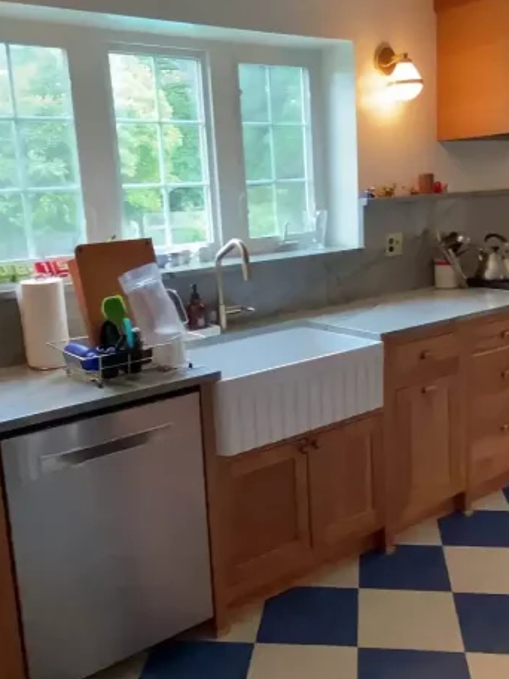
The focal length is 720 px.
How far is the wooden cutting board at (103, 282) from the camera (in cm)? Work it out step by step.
Endpoints: (151, 240), (85, 331)
Physical size ≈ 32.7 cm
Size in pixels = sqrt((151 - 85)^2 + (331 - 240)^2) = 112 px
Depth = focal length * physical size / size in pixels = 720 * 32.7 / 112 = 210.2 cm
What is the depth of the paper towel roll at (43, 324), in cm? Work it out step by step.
Endpoints: (38, 278), (49, 370)
Physical size ≈ 27.3 cm
Size in pixels = sqrt((49 - 38)^2 + (370 - 278)^2) = 93 px
Depth = focal length * physical size / size in pixels = 720 * 27.3 / 93 = 211.4 cm
